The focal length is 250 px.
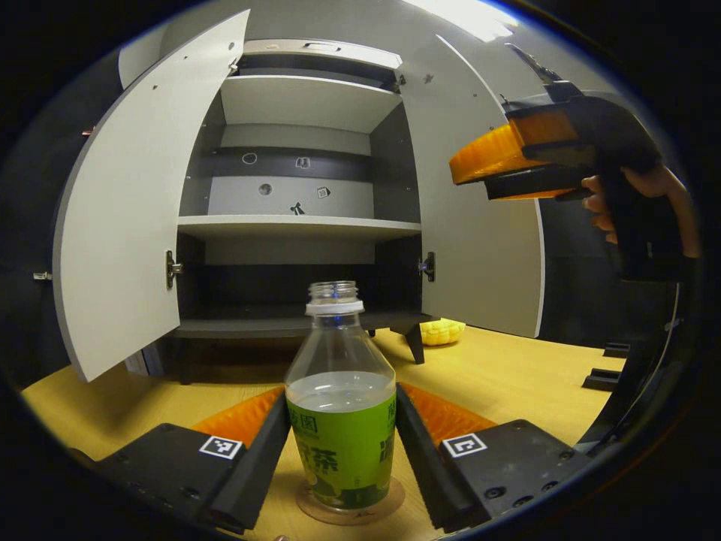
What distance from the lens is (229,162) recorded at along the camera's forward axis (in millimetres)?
575

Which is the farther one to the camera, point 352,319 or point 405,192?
point 405,192

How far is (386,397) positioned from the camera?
104 millimetres

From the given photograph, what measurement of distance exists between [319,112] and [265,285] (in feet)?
2.029

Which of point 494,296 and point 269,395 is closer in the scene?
point 269,395

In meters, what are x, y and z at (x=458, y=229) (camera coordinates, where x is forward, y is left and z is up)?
(0.387, -0.171, 0.080)

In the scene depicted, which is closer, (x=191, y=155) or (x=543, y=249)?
(x=543, y=249)

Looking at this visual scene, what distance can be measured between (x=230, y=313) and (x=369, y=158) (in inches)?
26.75

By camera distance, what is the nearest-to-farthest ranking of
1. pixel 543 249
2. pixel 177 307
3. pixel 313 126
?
pixel 543 249, pixel 177 307, pixel 313 126

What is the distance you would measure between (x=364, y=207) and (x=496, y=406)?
0.686 m

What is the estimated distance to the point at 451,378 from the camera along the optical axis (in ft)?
1.392

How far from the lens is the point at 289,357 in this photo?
1.763 ft

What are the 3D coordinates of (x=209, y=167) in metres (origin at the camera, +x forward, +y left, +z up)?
(0.498, 0.397, 0.318)

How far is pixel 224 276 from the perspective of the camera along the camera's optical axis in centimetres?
57.3

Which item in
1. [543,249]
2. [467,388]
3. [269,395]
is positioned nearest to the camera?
[269,395]

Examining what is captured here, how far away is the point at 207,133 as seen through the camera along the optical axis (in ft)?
1.321

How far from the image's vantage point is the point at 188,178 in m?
0.359

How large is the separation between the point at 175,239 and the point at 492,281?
1.669 ft

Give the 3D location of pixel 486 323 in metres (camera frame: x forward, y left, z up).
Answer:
(0.332, -0.198, -0.092)

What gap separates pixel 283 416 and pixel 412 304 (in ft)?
1.485

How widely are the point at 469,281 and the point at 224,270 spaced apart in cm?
58.0

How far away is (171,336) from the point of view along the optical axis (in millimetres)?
298

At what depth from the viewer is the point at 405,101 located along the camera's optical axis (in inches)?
18.57
